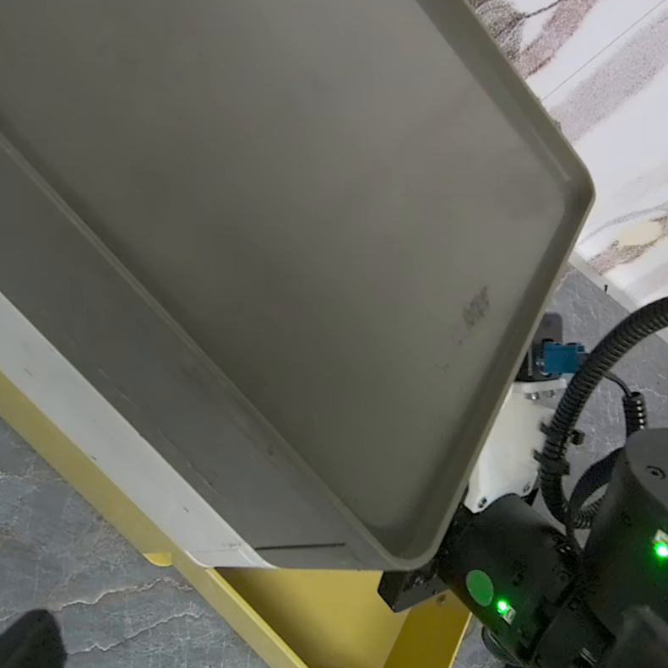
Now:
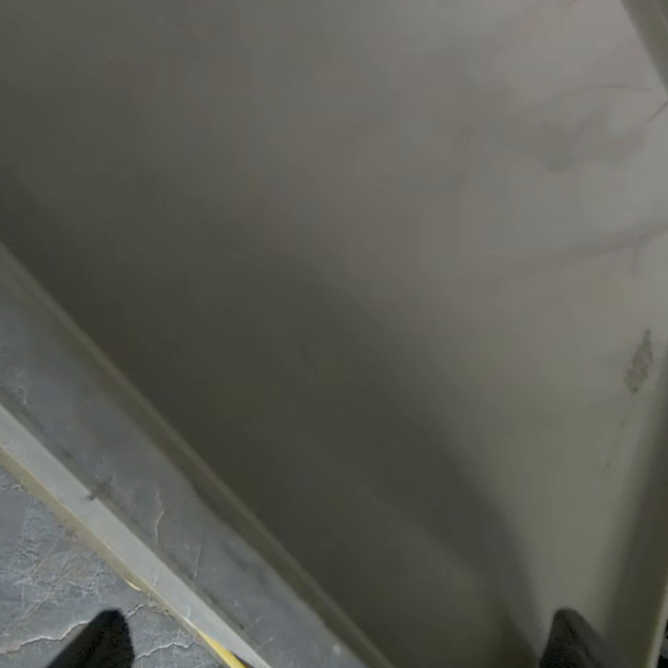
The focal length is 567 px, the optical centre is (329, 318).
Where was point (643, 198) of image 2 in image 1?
[478, 204]
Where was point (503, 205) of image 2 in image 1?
[361, 207]
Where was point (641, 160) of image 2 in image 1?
[477, 180]
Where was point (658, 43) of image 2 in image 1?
[492, 103]
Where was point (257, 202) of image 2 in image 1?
[197, 203]
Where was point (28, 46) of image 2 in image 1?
[80, 133]
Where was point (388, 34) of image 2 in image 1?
[277, 114]
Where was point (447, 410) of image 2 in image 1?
[320, 320]
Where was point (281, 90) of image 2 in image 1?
[210, 147]
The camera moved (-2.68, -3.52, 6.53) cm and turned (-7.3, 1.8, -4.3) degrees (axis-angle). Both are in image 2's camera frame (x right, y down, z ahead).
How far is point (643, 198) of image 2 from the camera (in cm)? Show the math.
Same point in image 1: (478, 204)
Lens distortion: small, but non-square pixels can throw off triangulation
Depth by eye ≈ 14.6 cm
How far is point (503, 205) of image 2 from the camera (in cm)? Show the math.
Same point in image 1: (361, 207)
Lens distortion: small, but non-square pixels can throw off triangulation
Depth by eye ≈ 11.3 cm
